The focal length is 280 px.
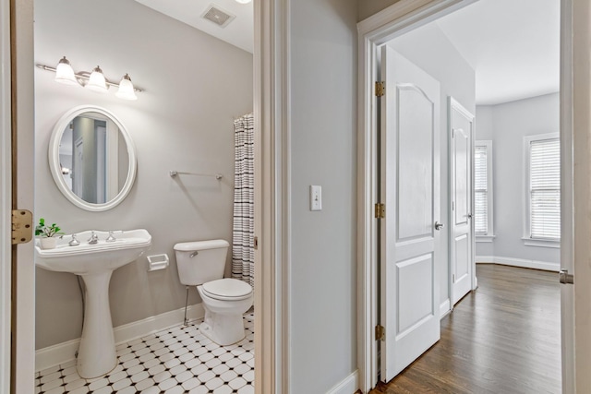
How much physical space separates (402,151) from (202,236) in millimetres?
1898

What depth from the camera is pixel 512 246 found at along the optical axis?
15.8 feet

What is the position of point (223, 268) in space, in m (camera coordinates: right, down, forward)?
(-0.68, 0.66, 2.59)

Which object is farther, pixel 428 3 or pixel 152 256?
pixel 152 256

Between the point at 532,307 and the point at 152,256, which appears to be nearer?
the point at 152,256

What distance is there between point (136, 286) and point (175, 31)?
7.30 ft

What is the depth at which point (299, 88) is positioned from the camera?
1.34m

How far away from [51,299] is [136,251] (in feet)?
2.18

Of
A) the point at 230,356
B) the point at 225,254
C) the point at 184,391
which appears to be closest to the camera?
the point at 184,391

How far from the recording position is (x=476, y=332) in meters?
2.39

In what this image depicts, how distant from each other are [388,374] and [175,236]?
1.94 metres

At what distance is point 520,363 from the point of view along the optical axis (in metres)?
1.94

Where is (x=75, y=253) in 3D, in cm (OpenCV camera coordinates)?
(-130, 33, 164)

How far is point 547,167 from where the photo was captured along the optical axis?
450 centimetres

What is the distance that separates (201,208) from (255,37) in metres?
1.75

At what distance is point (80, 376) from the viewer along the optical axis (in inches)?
69.7

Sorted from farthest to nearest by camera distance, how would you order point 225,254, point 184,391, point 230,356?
point 225,254, point 230,356, point 184,391

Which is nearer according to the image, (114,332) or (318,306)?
(318,306)

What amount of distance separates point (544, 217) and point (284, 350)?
17.3 feet

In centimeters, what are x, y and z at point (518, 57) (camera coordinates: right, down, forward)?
(267, -167, 333)

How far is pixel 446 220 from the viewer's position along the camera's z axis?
2.75 m

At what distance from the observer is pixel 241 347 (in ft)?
7.02

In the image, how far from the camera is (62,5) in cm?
194
